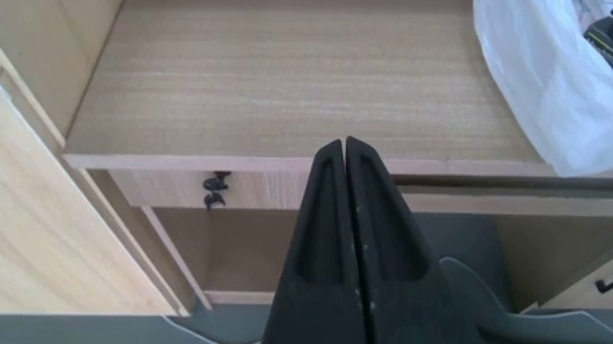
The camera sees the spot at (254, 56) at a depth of 59.3 centimeters.
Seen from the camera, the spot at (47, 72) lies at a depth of 47.7 centimeters.
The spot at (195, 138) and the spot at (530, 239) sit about 89.8 centimeters from each other.
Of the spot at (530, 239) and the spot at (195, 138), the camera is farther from the spot at (530, 239).
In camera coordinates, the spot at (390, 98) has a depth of 55.6 centimeters.
